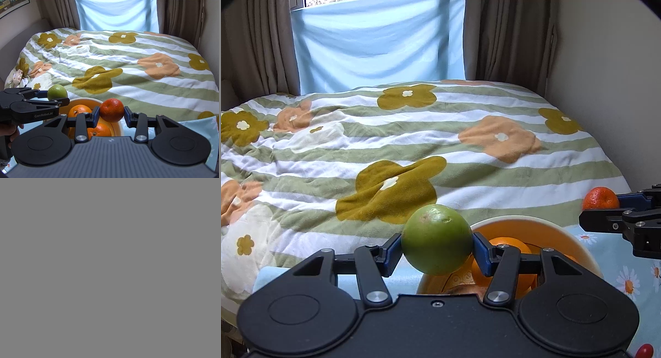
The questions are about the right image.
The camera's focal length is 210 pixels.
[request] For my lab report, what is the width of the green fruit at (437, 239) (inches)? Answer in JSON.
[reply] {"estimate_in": 1.9}
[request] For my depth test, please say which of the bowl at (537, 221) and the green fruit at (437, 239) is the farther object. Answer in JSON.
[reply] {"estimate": "bowl"}
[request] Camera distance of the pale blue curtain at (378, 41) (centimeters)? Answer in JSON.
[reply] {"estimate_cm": 99.3}
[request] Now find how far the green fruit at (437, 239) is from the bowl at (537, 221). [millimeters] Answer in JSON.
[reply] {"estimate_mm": 136}
